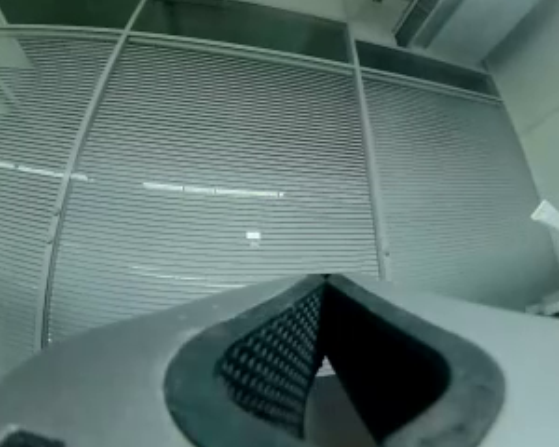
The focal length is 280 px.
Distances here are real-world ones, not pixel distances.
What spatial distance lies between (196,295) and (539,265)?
1843 mm

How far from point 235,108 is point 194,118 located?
0.193 m

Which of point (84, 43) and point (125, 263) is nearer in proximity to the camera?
point (125, 263)

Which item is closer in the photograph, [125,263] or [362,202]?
[125,263]

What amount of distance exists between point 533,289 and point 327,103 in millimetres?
1609

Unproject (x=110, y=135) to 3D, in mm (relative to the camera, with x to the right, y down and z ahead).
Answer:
(-728, -332, 1092)

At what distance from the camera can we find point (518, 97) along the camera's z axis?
58.38 inches

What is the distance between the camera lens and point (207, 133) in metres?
1.177

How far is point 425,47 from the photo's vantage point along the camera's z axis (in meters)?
1.584

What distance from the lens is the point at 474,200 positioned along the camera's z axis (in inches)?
53.22

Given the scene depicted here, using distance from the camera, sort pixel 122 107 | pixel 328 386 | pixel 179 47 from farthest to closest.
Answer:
pixel 179 47 → pixel 122 107 → pixel 328 386

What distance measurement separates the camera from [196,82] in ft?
3.987

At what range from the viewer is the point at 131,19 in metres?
1.204

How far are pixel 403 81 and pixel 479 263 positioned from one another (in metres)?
1.146

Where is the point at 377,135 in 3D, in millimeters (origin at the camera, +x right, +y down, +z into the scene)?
(502, -440, 1333)

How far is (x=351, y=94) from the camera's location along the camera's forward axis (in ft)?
4.494

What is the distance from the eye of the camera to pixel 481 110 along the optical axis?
5.043 ft

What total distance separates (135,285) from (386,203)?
1082mm

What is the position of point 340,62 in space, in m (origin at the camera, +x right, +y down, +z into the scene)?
(0.342, -0.927, 1.418)

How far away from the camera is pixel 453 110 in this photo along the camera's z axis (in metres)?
1.485

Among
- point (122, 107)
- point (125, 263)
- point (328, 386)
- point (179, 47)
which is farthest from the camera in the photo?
point (179, 47)

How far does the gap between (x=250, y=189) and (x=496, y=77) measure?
2155 mm

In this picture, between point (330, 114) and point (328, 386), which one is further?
point (330, 114)
